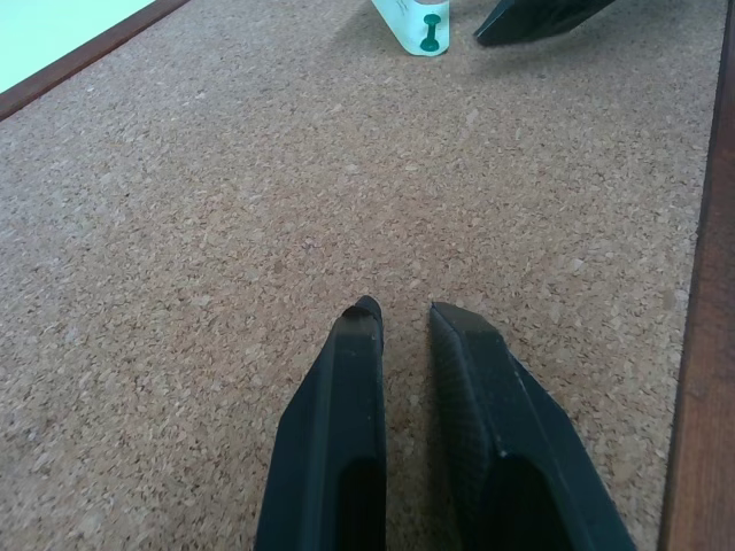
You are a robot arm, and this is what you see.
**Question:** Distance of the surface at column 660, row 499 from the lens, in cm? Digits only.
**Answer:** 7.9

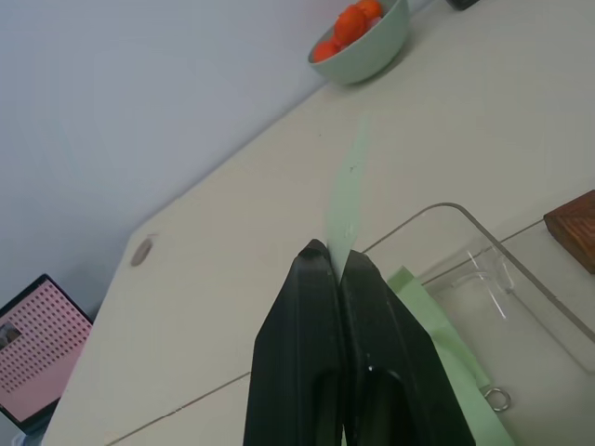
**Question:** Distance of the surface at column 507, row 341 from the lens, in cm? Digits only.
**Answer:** 18.2

